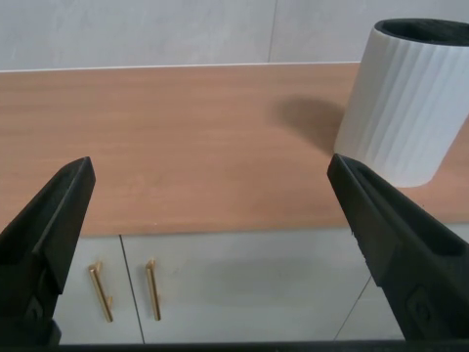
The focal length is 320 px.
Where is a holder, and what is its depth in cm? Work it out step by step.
Position in the image: (420, 98)
Endpoints: (362, 61), (466, 119)
Size in pixels = sqrt((466 - 362)**2 + (119 - 61)**2) = 119 px
Physical size ~ 14.6 cm
Distance = focal length * physical size / size in pixels = 320 * 14.6 / 119 = 39.3 cm
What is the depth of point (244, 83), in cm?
78.2
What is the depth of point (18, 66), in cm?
85.6
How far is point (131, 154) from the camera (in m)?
0.523
